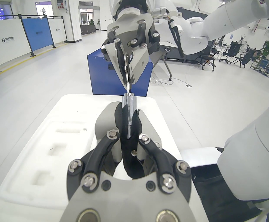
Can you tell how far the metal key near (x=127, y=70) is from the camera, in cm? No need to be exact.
The estimated depth of the metal key near (x=127, y=70) from the camera is 12 centimetres.
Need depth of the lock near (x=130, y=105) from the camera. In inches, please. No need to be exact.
From where the picture was taken, the lock near (x=130, y=105) is about 5 inches away.
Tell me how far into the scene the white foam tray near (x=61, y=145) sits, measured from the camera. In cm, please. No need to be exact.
The white foam tray near (x=61, y=145) has a depth from the camera of 35 centimetres.
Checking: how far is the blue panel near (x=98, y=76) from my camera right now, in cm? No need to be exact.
In this image, the depth of the blue panel near (x=98, y=76) is roughly 68 centimetres.
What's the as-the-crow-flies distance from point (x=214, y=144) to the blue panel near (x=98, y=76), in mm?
A straight line from point (x=214, y=144) to the blue panel near (x=98, y=76) would be 1490 millimetres long.
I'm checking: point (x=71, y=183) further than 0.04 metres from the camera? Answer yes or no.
yes
